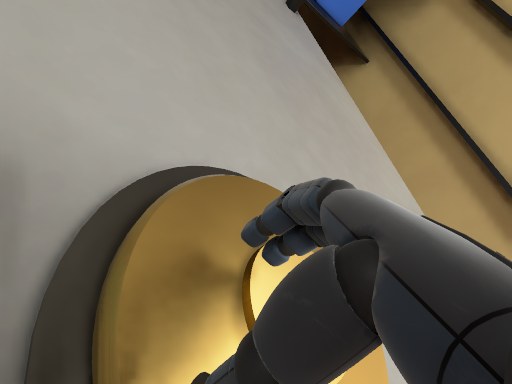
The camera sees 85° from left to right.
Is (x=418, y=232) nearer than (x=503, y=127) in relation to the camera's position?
Yes

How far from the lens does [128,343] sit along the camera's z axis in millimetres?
136

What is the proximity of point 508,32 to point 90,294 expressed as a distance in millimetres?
1619

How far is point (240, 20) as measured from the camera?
648 millimetres

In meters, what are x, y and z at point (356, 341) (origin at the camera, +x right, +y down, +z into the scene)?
(0.024, 0.035, 0.065)

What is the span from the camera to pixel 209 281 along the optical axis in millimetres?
178

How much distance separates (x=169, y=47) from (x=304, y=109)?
319 mm

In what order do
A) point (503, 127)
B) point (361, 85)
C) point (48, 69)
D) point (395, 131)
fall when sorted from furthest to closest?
point (361, 85) → point (395, 131) → point (503, 127) → point (48, 69)

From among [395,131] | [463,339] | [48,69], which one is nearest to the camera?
[463,339]

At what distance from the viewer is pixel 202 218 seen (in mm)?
205

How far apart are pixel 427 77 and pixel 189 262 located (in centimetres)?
153.6

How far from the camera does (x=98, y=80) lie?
264 mm

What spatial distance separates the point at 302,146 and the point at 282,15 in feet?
2.46

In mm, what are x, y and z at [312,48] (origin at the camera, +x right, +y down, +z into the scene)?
(210, -532, 1034)

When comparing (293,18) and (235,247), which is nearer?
(235,247)

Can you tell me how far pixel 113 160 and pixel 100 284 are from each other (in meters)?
0.10

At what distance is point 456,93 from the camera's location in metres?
1.22

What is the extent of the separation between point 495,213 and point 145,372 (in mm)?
1355

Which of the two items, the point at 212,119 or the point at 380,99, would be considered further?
the point at 380,99

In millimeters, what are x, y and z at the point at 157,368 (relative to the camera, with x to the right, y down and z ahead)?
(-49, 87, 137)

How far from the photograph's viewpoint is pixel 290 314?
7.1cm

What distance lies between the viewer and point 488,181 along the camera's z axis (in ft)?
3.61

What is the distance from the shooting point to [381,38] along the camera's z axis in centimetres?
150.9
